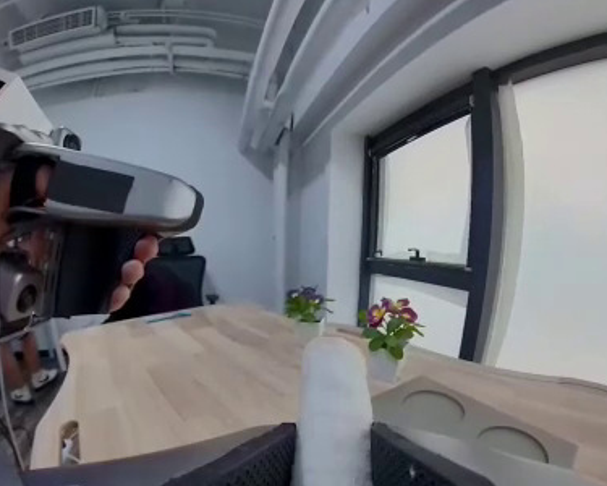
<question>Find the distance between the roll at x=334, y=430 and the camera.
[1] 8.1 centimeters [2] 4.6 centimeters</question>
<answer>1</answer>
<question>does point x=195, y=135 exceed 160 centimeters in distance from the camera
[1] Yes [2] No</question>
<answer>1</answer>
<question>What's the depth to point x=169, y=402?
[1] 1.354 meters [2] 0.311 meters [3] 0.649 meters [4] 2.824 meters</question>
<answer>2</answer>
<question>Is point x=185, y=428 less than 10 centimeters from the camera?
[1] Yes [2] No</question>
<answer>2</answer>
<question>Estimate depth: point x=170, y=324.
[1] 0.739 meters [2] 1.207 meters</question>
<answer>1</answer>
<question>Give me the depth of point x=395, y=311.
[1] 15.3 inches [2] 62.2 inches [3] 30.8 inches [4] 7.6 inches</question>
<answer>1</answer>
